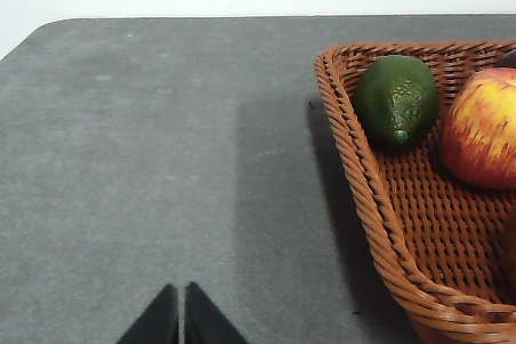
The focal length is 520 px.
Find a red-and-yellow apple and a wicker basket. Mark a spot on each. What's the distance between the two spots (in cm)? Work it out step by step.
Red-and-yellow apple: at (489, 142), depth: about 30.0 cm
Wicker basket: at (433, 228), depth: about 30.4 cm
Offset across the image: about 5.8 cm
Depth offset = 30.4 - 30.0 = 0.4 cm
Distance = sqrt(offset across the image^2 + depth offset^2) = sqrt(5.8^2 + 0.4^2) = 5.8 cm
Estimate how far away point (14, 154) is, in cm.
41.2
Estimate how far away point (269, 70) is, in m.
0.54
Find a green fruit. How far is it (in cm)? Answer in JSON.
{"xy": [395, 94], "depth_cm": 35.1}
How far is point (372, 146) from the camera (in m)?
0.37
